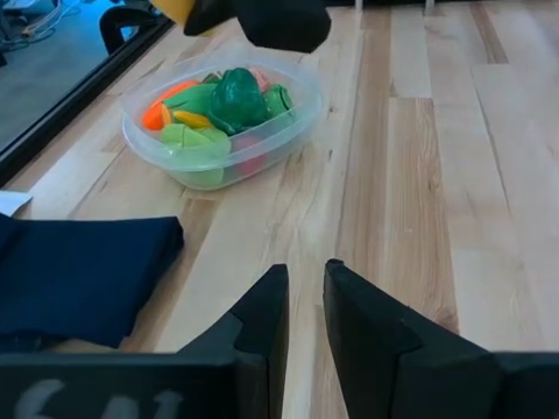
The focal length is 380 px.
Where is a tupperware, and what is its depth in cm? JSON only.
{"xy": [203, 168], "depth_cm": 29.0}
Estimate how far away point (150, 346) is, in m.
0.23
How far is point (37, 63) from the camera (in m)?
2.87
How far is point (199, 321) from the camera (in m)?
0.24
